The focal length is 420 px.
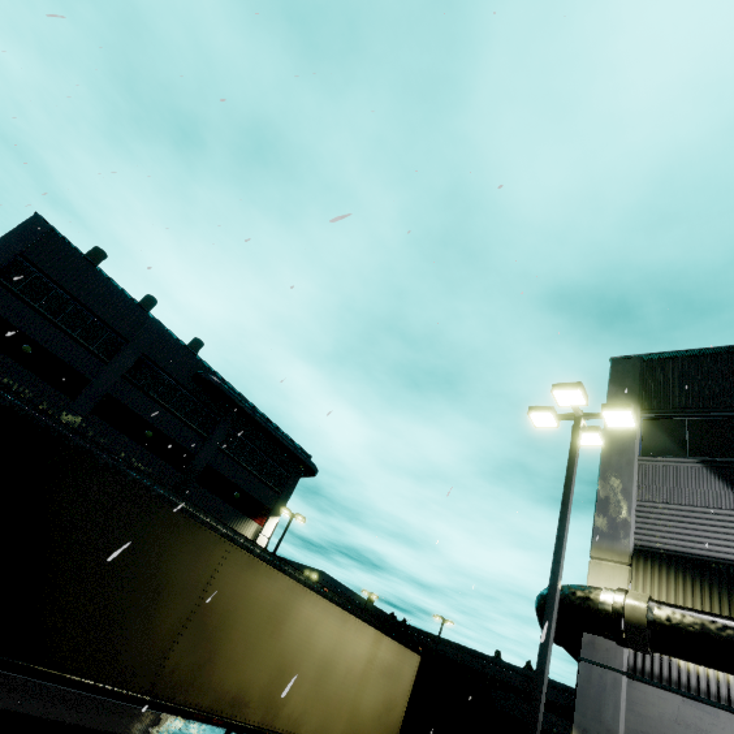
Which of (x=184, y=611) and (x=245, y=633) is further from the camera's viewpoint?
(x=245, y=633)

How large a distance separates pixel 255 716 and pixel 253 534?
2547 centimetres

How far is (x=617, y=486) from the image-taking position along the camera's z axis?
1225cm

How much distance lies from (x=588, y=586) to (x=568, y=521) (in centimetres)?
239

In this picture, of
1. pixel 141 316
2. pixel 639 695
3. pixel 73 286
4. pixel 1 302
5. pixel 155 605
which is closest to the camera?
pixel 155 605

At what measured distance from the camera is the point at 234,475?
30.9 metres

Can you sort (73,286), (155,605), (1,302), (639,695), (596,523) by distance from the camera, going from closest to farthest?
1. (155,605)
2. (639,695)
3. (596,523)
4. (1,302)
5. (73,286)

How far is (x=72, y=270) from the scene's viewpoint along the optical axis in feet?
80.7

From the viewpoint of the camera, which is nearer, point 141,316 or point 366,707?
point 366,707

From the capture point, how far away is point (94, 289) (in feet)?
83.1

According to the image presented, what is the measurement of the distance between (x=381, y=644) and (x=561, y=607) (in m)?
4.60

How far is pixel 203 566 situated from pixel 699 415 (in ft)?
46.5

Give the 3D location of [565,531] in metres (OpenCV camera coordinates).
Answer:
(4.28, 3.58, 8.88)

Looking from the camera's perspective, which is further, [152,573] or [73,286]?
[73,286]

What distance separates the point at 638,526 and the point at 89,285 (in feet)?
96.2

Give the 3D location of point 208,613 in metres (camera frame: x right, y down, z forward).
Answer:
(-2.83, 4.44, 7.30)

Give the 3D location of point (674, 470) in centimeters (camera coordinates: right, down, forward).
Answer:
(885, 302, 1189)

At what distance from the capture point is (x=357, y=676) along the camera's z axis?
980cm

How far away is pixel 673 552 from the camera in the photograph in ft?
34.7

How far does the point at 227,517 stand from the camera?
3011 centimetres

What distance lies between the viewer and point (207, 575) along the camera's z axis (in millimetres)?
7360

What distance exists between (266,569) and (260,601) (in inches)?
23.6

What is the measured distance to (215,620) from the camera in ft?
24.2
